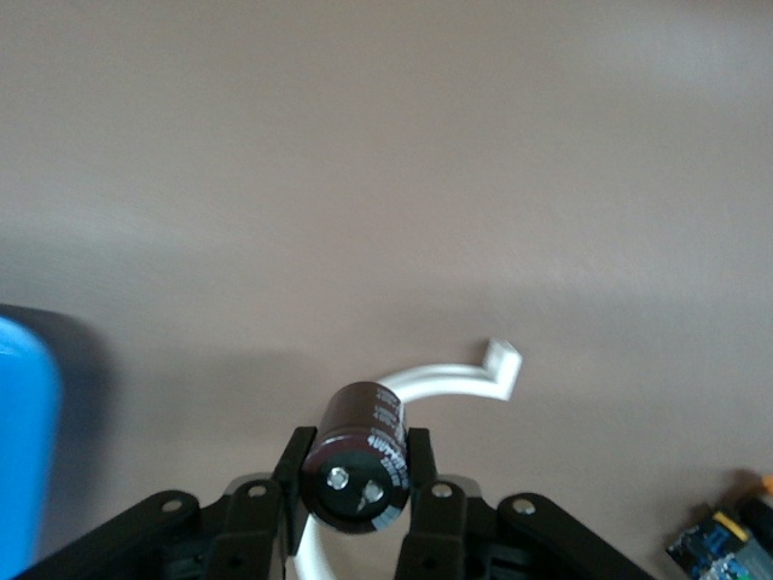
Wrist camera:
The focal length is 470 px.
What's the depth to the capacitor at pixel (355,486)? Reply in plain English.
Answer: The capacitor at pixel (355,486) is at a depth of 132 mm.
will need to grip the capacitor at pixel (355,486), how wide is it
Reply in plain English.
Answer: From the image, the width of the capacitor at pixel (355,486) is estimated at 28 mm.
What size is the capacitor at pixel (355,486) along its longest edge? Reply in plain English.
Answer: Along its longest axis, the capacitor at pixel (355,486) measures 50 mm.
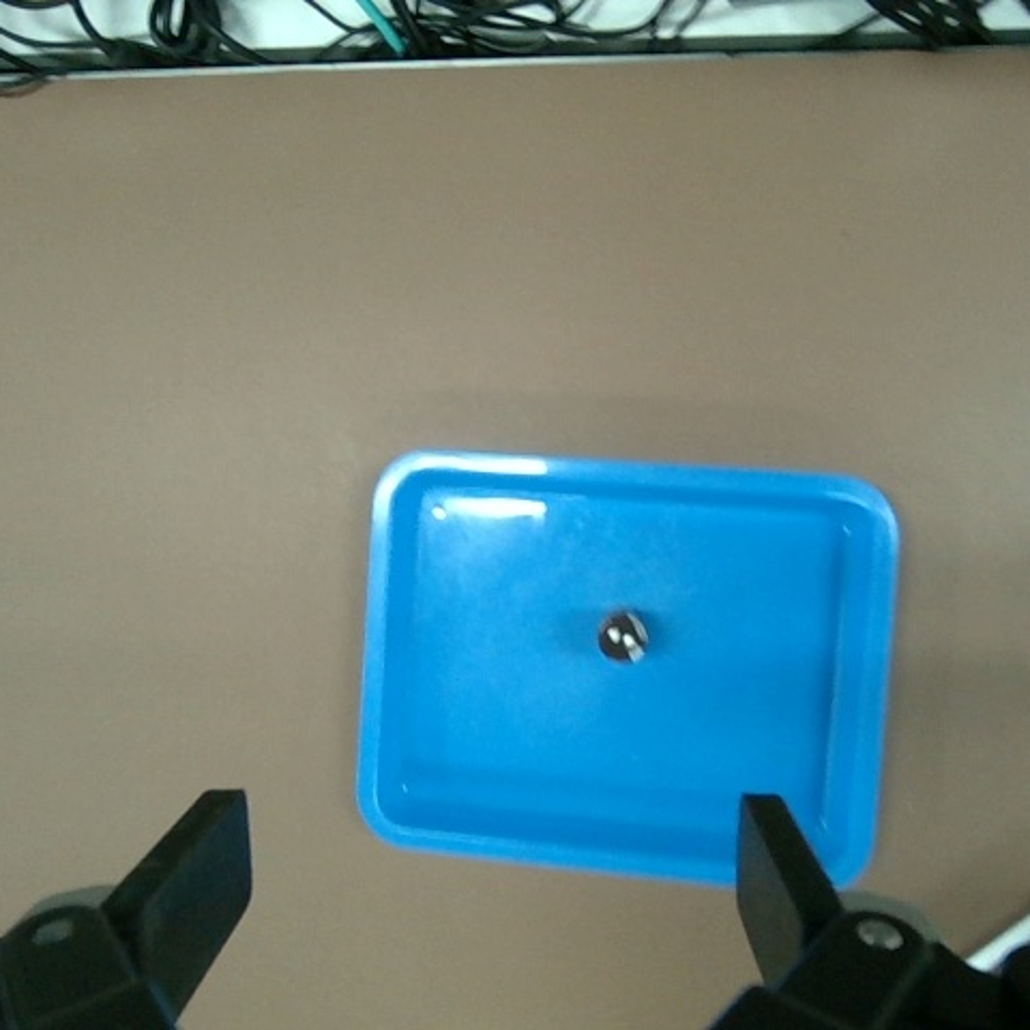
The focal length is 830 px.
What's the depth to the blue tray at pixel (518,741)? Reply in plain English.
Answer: The blue tray at pixel (518,741) is at a depth of 571 mm.
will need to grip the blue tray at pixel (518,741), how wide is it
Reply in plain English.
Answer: From the image, the width of the blue tray at pixel (518,741) is estimated at 335 mm.
